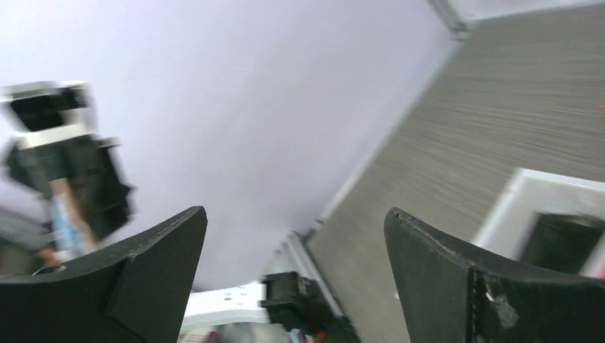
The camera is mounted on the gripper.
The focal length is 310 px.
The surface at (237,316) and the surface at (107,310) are 52.0 centimetres apart.
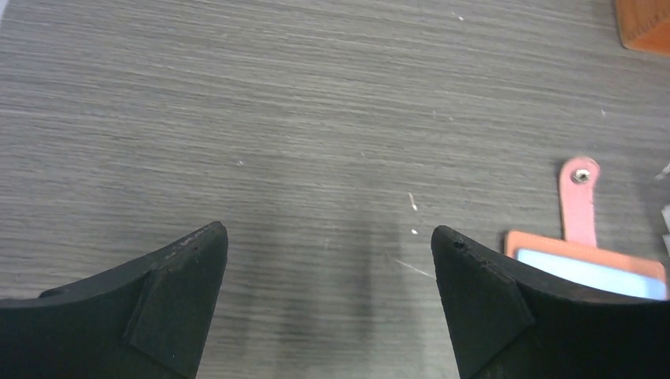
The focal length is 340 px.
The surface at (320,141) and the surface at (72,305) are 15.2 centimetres apart.
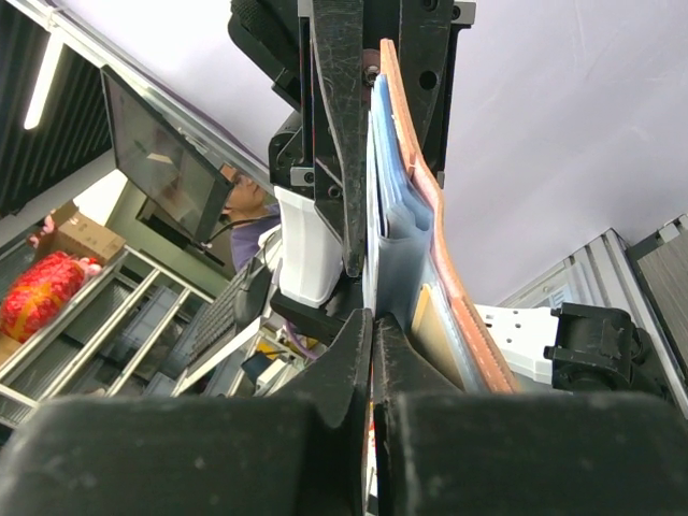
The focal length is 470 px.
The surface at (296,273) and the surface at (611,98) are 46.4 centimetres apart.
